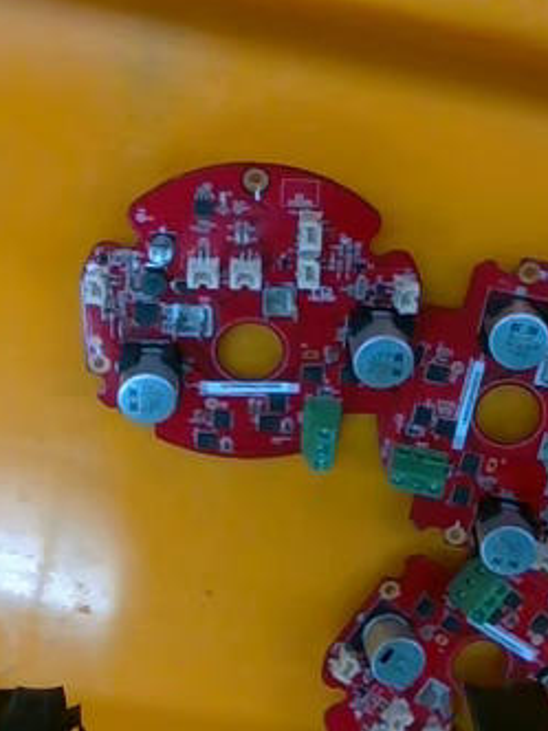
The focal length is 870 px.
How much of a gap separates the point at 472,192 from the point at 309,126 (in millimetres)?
48

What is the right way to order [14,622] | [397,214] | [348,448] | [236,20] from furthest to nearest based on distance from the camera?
[14,622] → [348,448] → [397,214] → [236,20]

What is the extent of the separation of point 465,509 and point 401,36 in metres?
0.140

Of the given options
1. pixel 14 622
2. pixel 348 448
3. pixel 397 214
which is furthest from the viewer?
pixel 14 622

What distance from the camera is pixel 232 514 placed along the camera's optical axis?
0.888 ft

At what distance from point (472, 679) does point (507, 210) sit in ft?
0.508

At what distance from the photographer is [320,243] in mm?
221

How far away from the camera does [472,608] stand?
0.265 meters

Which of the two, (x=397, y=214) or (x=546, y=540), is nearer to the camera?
(x=397, y=214)

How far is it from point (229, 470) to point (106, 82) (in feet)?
0.387

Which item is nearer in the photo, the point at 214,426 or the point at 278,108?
the point at 278,108

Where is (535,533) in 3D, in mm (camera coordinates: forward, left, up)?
(259, -77, -49)

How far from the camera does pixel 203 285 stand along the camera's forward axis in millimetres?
224

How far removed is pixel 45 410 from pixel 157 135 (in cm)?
8.8

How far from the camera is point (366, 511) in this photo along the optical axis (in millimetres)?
271

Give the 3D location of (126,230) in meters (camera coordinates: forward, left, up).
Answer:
(0.235, 0.040, 0.037)

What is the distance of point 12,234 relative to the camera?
0.773 ft

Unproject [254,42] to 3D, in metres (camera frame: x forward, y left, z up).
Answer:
(0.217, 0.005, 0.083)

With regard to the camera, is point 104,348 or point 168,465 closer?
point 104,348

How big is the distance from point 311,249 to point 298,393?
48 mm

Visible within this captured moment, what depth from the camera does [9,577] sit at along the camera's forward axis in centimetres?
27.7

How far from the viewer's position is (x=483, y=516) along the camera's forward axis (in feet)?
0.844

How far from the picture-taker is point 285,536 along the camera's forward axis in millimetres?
274
